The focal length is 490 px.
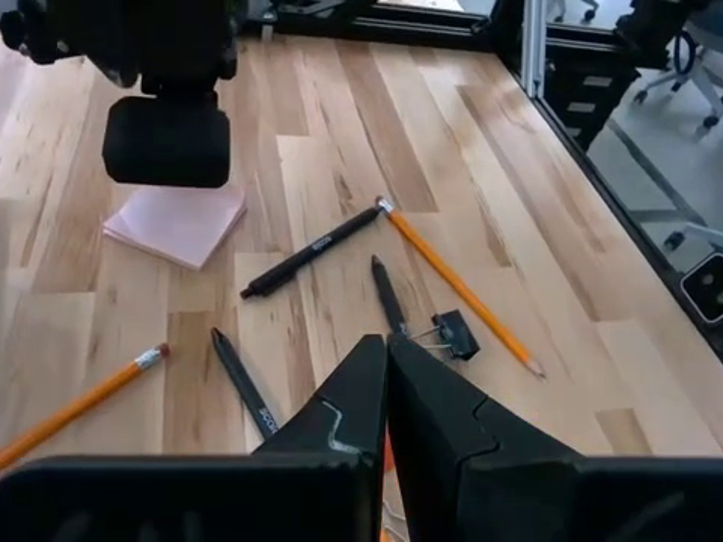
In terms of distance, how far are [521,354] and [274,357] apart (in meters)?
0.169

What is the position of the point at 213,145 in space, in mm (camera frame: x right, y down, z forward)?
(-77, -65, 250)

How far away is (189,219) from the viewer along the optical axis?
1.187ft

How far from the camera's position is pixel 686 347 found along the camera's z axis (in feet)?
1.249

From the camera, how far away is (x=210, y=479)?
0.033m

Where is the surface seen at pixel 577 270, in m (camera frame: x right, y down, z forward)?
(0.181, -0.001, 0.413)

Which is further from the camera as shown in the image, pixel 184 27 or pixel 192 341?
pixel 192 341

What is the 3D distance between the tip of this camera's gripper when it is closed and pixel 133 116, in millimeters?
206

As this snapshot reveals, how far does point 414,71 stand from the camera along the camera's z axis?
582mm

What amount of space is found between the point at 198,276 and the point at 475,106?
383 millimetres

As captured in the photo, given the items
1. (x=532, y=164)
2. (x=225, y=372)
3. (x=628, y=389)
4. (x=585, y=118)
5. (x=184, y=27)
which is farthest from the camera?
(x=585, y=118)

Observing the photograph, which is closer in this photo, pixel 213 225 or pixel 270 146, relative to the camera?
pixel 213 225

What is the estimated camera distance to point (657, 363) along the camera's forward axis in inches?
14.36

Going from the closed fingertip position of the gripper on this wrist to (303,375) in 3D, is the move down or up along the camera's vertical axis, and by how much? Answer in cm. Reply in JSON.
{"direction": "down", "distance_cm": 4.4}

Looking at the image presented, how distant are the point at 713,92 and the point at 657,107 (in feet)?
1.049

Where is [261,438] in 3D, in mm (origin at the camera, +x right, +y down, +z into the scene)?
(-56, 94, 269)

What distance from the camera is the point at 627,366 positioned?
0.356 meters

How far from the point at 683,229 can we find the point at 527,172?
1824 millimetres

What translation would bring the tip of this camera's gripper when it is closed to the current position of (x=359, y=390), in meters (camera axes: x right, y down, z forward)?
(-0.008, -0.002, -0.034)

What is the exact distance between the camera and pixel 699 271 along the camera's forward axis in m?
0.393

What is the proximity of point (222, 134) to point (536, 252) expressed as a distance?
0.280 metres

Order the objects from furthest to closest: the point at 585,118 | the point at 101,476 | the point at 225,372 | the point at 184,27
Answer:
1. the point at 585,118
2. the point at 225,372
3. the point at 184,27
4. the point at 101,476

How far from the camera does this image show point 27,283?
0.300 m

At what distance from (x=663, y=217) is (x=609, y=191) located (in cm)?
183.9

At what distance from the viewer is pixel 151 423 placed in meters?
0.262

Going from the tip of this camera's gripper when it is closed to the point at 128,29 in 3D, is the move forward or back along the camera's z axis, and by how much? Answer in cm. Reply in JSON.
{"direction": "forward", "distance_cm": 11.6}

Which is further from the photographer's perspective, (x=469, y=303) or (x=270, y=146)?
(x=270, y=146)
